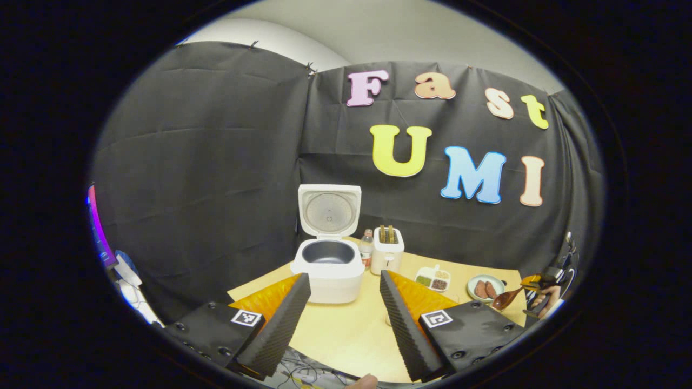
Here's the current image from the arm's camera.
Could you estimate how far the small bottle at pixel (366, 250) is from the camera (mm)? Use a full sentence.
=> Seen from the camera, the small bottle at pixel (366, 250) lies at a depth of 743 mm.
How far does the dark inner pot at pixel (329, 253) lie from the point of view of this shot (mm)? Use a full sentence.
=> The estimated depth of the dark inner pot at pixel (329, 253) from the camera is 756 mm.
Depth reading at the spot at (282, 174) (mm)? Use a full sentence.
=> The distance between the lens and the spot at (282, 174) is 1123 mm.
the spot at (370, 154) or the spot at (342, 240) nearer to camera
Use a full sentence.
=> Of the spot at (370, 154) and the spot at (342, 240), the shallower in depth is the spot at (342, 240).
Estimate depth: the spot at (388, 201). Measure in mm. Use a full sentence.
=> From the viewpoint of this photo, the spot at (388, 201) is 1030 mm away.
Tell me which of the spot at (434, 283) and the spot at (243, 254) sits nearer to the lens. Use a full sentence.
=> Comparing the spot at (434, 283) with the spot at (243, 254), the nearer to the camera is the spot at (434, 283).
